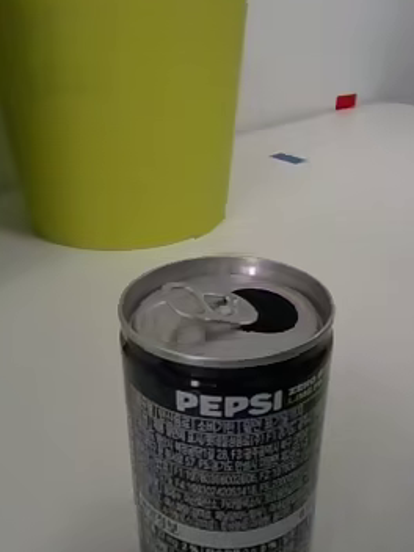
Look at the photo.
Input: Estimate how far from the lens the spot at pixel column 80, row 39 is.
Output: 36.9 cm
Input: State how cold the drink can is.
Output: I can't tell the can's temperature from a photo.
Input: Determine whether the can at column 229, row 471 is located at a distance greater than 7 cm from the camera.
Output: yes
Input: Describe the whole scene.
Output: An opened black and silver Pepsi can stands on a white surface in the foreground. Behind it on the left is a yellow-green container, partly out of view. Farther back on the right are a small blue piece and a small red piece, near a pale wall.
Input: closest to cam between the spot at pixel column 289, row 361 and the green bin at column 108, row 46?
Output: the spot at pixel column 289, row 361
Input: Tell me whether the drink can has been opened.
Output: Yes, it's open.
